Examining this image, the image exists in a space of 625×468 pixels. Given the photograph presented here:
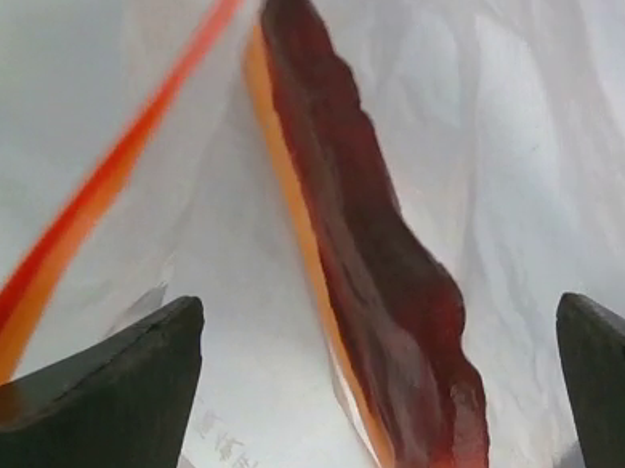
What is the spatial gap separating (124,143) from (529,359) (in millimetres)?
262

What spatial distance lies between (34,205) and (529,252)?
26.8 cm

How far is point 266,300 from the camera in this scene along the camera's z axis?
0.323 m

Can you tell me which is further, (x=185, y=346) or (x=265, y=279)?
(x=265, y=279)

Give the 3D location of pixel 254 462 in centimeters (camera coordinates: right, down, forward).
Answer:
(-2.9, 11.7, 32.6)

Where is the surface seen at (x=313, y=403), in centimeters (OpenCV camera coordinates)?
(0.1, 8.8, 33.1)

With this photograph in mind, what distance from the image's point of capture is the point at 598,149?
1.238 feet

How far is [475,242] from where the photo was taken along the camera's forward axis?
14.15 inches

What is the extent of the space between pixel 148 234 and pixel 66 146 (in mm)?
53

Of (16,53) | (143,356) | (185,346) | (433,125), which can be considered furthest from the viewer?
(433,125)

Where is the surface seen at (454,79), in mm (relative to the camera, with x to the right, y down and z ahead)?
(80, -88, 347)

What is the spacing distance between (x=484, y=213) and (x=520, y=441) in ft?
0.478

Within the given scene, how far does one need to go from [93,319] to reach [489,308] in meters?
0.216

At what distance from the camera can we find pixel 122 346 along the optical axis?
0.373 ft

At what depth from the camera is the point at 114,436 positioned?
10.4cm

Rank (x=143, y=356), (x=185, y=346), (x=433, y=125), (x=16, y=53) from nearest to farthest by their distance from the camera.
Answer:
(x=143, y=356)
(x=185, y=346)
(x=16, y=53)
(x=433, y=125)

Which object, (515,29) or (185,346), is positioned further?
(515,29)

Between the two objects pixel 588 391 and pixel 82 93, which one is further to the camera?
pixel 82 93

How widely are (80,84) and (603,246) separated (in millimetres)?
314

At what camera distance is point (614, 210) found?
385 mm

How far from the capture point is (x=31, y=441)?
8.1 centimetres

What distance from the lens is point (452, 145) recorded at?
0.351m

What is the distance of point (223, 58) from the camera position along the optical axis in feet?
1.021
